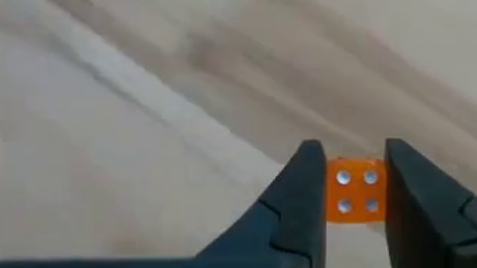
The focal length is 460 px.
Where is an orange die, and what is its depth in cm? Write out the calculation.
Location: (357, 189)
Edges: (357, 158), (357, 223)
Span in the image = 223 - 158 = 65 px
Actual span ≈ 1.4 cm
Depth = focal length * actual span / span in the image = 460 * 1.4 / 65 = 9.9 cm
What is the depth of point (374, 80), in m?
0.164
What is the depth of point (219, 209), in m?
0.151
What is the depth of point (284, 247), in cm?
6.0
